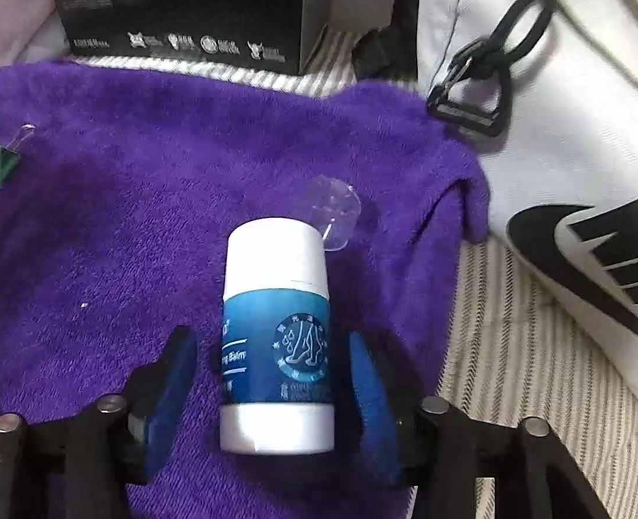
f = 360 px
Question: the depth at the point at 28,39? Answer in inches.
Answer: 7.5 inches or so.

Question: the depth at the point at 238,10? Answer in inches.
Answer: 7.1 inches or so.

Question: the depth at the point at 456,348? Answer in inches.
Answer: 5.8 inches or so.

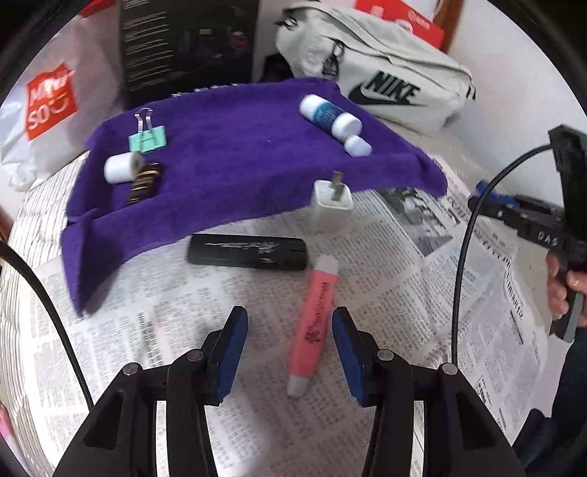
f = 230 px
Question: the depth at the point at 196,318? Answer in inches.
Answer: 4.9 inches or so.

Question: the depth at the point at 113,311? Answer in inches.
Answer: 4.5 inches or so.

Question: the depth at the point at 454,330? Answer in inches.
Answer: 4.9 inches or so.

